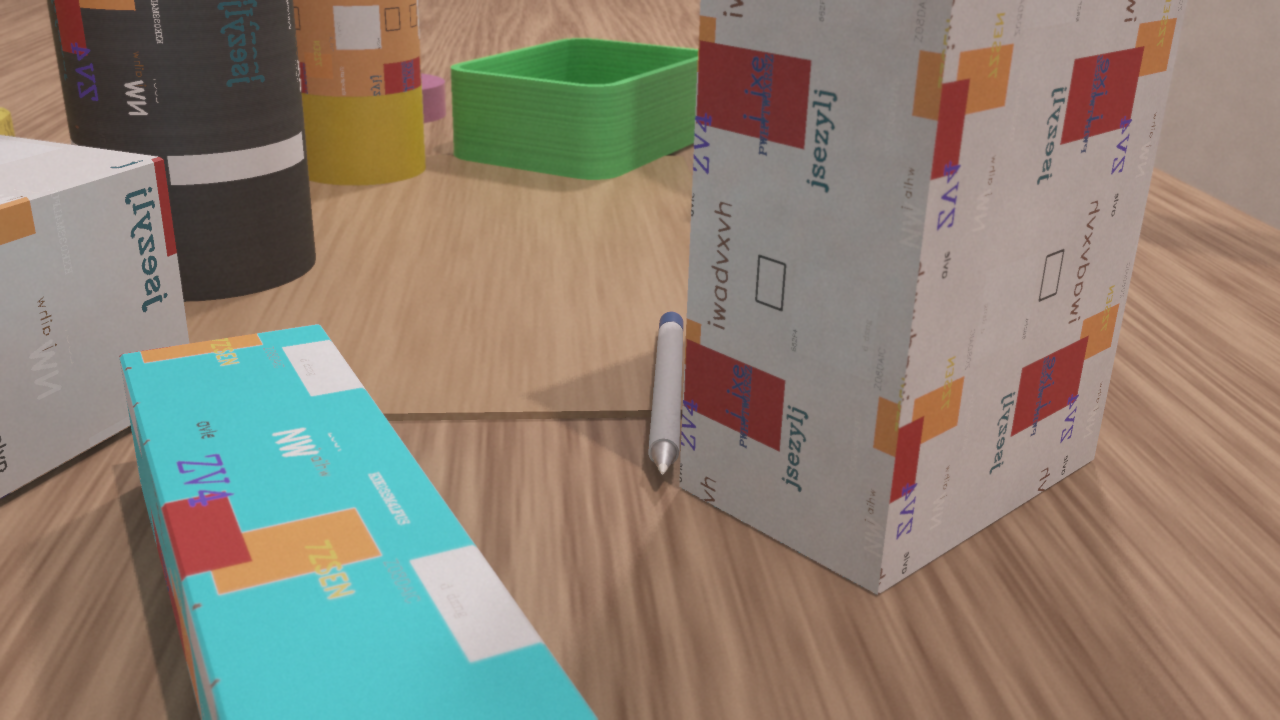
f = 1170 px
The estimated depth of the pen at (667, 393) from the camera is thirty-two centimetres.
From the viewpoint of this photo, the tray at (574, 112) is fifty-four centimetres away.
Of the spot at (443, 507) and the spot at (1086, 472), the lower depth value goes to the spot at (443, 507).
